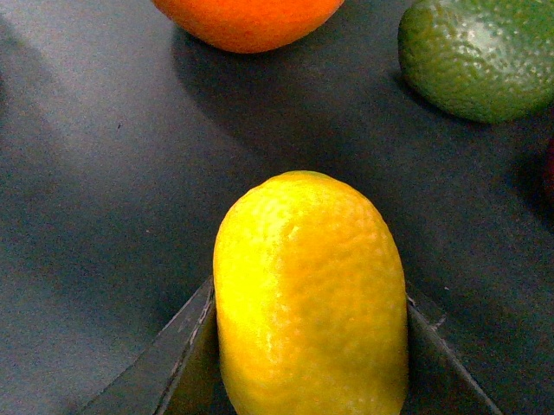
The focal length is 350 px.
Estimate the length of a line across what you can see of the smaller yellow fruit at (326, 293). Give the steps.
Physical span ≈ 4.5 cm
Edges: (215, 293), (404, 293)
Apparent span = 404 − 215 = 189 px
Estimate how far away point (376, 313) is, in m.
0.07
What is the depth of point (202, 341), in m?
0.07
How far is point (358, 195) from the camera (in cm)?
9.0
